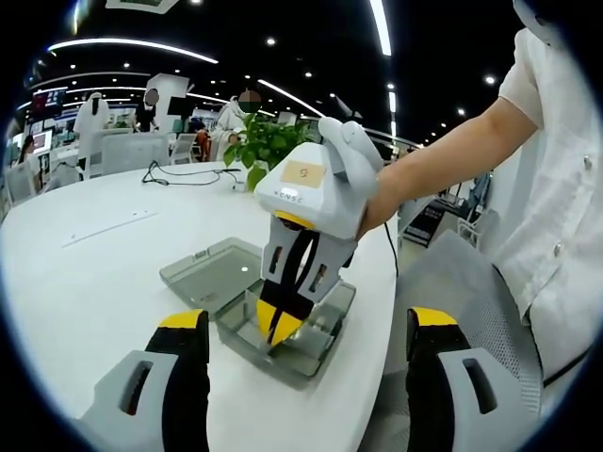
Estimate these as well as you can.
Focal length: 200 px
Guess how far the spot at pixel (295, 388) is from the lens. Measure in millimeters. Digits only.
155
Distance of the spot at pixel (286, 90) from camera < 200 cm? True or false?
false
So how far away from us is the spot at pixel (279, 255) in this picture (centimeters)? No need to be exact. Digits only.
18
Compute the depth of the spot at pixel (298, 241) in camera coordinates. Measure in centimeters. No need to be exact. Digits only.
18
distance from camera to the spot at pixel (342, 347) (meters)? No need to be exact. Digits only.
0.22
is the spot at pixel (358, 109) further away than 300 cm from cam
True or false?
true
